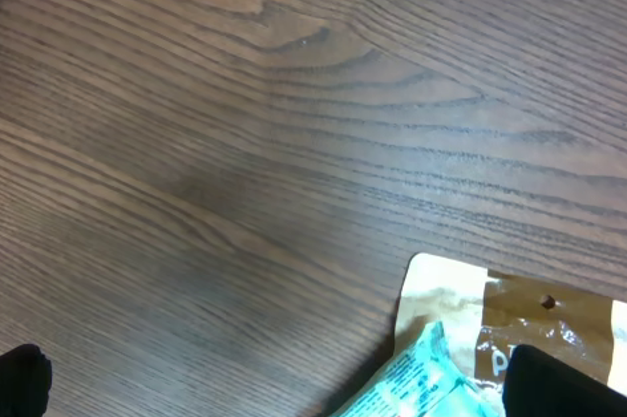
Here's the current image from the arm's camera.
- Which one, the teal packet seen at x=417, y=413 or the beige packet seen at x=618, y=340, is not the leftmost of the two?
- the beige packet
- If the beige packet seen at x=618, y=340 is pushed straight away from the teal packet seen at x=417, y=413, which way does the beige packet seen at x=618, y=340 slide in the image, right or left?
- right
